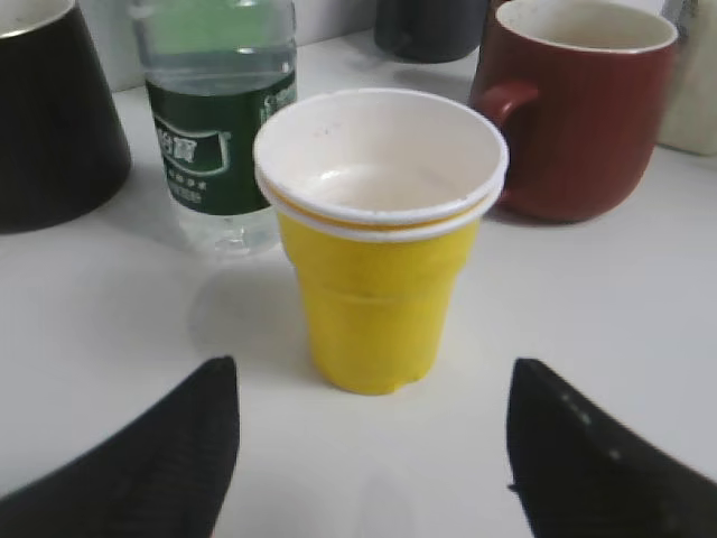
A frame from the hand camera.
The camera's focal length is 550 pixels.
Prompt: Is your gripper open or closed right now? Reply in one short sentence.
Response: My gripper is open.

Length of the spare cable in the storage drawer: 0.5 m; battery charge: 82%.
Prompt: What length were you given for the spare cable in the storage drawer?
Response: 0.5 m

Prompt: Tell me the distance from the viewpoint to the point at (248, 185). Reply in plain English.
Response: Roughly 21.8 cm.

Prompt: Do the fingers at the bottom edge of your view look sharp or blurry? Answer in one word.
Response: Blurry

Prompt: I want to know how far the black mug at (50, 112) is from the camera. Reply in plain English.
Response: The black mug at (50, 112) sits about 23.8 cm away.

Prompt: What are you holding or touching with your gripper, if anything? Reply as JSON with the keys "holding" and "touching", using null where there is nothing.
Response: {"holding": null, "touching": null}

